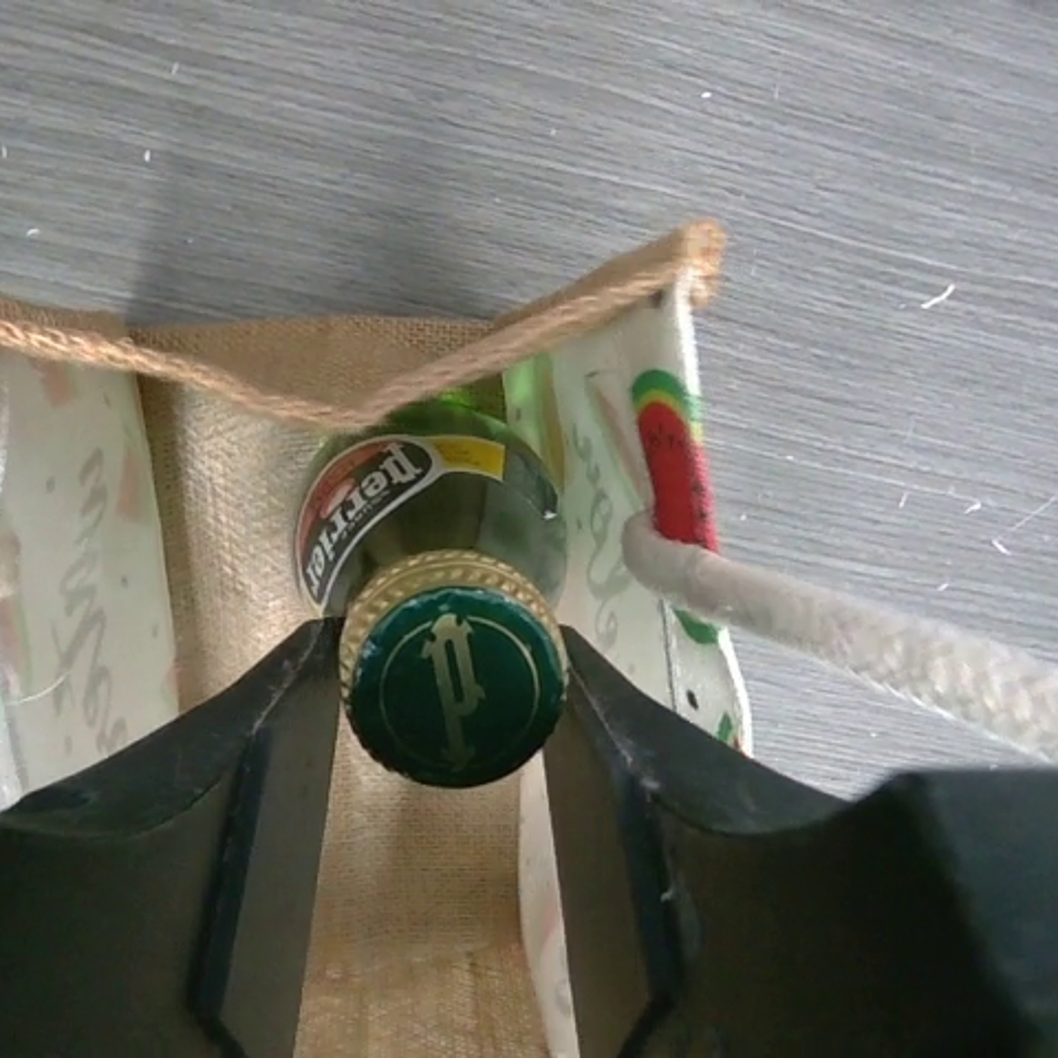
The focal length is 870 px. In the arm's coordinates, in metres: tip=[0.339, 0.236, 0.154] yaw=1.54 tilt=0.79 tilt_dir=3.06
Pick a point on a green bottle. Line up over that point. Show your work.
Green bottle: pixel (448, 666)
Where the gripper would land: (436, 642)
Gap right in the image ≈ 0.000 m
Gap up in the image ≈ 0.007 m, ignoring height (the point only appears below the landing spot because of the viewpoint)
Image right, in the arm's axes = (cos(yaw), sin(yaw)) = (cos(1.54), sin(1.54)) = (0.031, 1.000)
Image up, in the arm's axes = (-sin(yaw), cos(yaw)) = (-1.000, 0.031)
Move = gap right * image right + gap up * image up = 0.000 * (0.031, 1.000) + 0.007 * (-1.000, 0.031) = (-0.007, 0.000) m
Goal = tip + move = (0.339, 0.236) + (-0.007, 0.000) = (0.332, 0.236) m
Length of the move = sqrt((-0.007)^2 + 0.000^2) = 0.007 m
Lined up before the move (within 0.02 m)? 0.007 < 0.02, so yes
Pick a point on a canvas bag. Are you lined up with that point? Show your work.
Canvas bag: pixel (439, 920)
Where the gripper would land: (436, 642)
Gap right in the image ≈ 0.006 m
Gap up in the image ≈ -0.127 m
Image right, in the arm's axes = (cos(yaw), sin(yaw)) = (cos(1.54), sin(1.54)) = (0.031, 1.000)
Image up, in the arm's axes = (-sin(yaw), cos(yaw)) = (-1.000, 0.031)
Move = gap right * image right + gap up * image up = 0.006 * (0.031, 1.000) + (-0.127) * (-1.000, 0.031) = (0.127, 0.002) m
Goal = tip + move = (0.339, 0.236) + (0.127, 0.002) = (0.466, 0.238) m
Length of the move = sqrt(0.127^2 + 0.002^2) = 0.127 m
Lined up (within 0.02 m)? 0.127 >= 0.02, so no
